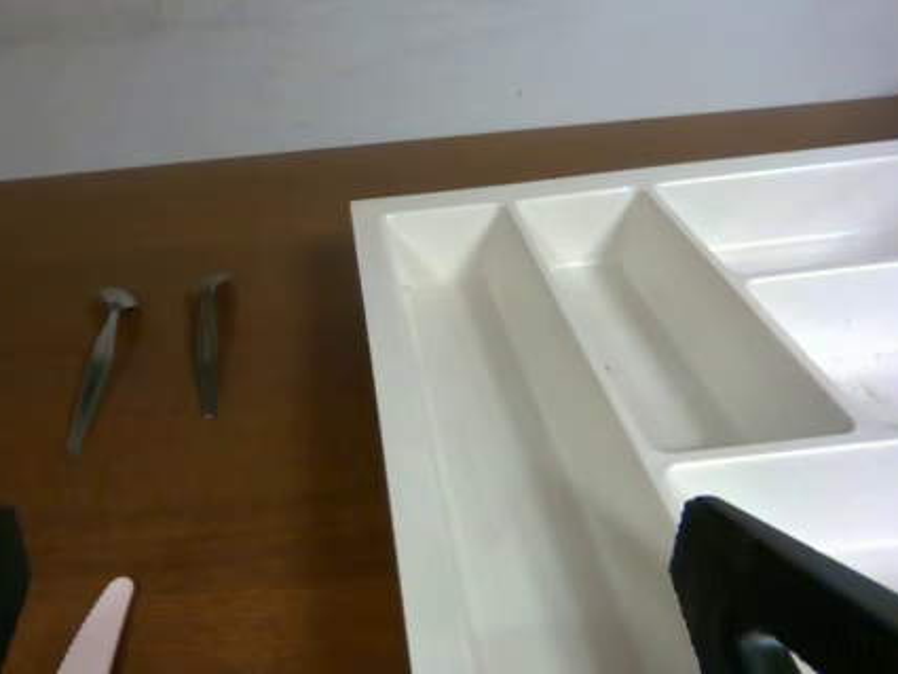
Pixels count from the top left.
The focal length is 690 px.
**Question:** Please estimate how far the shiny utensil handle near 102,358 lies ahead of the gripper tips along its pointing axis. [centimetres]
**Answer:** roughly 26.8 cm

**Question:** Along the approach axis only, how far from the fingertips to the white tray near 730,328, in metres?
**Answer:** roughly 0.212 m

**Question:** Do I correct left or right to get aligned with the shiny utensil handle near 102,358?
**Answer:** left

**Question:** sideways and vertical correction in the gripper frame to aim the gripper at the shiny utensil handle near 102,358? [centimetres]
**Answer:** 14.6 cm left; 13.4 cm down

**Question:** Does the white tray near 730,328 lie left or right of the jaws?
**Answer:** right

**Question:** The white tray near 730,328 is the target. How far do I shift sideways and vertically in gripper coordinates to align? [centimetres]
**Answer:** 17.6 cm right; 8.3 cm down

